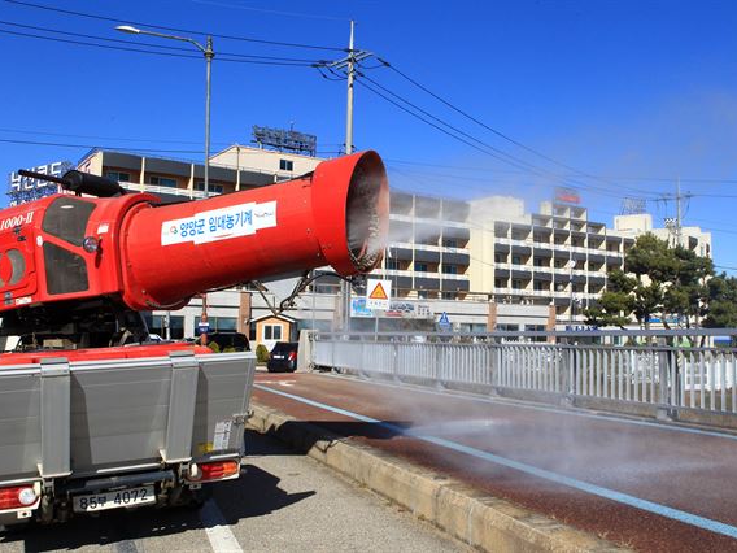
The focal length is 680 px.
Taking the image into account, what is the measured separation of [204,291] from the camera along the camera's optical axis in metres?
5.87

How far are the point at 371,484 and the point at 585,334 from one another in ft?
18.1

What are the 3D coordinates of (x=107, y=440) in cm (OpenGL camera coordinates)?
(-184, -116, -477)

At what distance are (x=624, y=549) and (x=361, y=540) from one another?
2025 mm

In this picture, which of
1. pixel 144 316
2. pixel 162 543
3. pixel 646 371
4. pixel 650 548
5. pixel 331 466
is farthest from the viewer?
pixel 646 371

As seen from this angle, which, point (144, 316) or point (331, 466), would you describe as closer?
point (144, 316)

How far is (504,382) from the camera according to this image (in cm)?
1326

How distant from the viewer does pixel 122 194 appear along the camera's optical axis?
6.25 meters

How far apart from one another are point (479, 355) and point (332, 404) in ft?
10.9

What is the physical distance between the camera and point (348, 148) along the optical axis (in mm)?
25109

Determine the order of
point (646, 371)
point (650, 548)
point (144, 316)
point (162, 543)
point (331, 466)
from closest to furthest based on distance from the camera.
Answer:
point (650, 548), point (162, 543), point (144, 316), point (331, 466), point (646, 371)

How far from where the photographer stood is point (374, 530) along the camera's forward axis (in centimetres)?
545

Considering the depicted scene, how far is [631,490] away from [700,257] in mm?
50865

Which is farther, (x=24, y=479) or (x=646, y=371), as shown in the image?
(x=646, y=371)

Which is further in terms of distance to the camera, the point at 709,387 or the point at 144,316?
the point at 709,387

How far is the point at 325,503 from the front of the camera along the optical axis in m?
6.34

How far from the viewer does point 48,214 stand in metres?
5.57

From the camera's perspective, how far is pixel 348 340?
2120 centimetres

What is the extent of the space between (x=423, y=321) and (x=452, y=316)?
18468 millimetres

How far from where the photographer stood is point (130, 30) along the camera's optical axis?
23.5 metres

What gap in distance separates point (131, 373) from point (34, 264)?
1.65 meters

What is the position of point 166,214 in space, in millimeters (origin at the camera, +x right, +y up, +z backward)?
(-1684, 514, -5645)

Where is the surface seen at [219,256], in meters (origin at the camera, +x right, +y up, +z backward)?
(-1.20, 0.16, -5.48)
